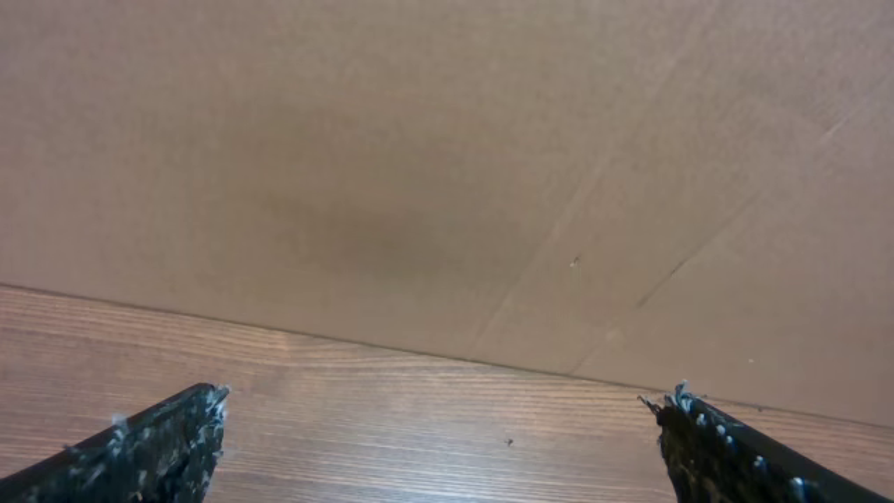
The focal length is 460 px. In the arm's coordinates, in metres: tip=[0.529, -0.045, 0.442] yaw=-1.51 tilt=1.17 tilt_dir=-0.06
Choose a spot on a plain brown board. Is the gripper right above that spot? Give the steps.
Plain brown board: pixel (342, 169)
Going straight down, the gripper lands: below the image
Offset right in the image ~ -0.045 m
Offset up in the image ~ 0.250 m
Image right, in the arm's axes = (cos(yaw), sin(yaw)) = (cos(-1.51), sin(-1.51)) = (0.061, -0.998)
Image up, in the arm's axes = (-sin(yaw), cos(yaw)) = (0.998, 0.061)
Move = offset right * image right + offset up * image up = -0.045 * (0.061, -0.998) + 0.250 * (0.998, 0.061) = (0.247, 0.060) m
Target = tip + move = (0.529, -0.045) + (0.247, 0.060) = (0.776, 0.015) m
Length of the move = sqrt(0.247**2 + 0.060**2) = 0.254 m
Lined up (within 0.02 m)? 0.254 >= 0.02, so no
